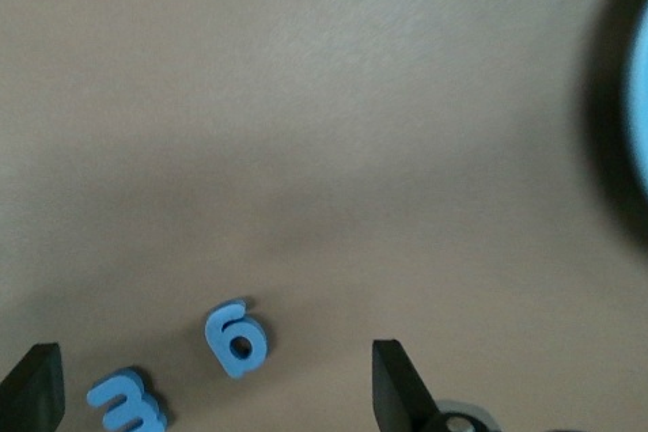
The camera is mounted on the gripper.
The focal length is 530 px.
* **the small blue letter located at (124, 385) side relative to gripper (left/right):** left
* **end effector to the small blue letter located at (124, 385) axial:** 0.071 meters
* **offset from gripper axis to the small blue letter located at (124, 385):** left 0.047 meters / down 0.053 meters
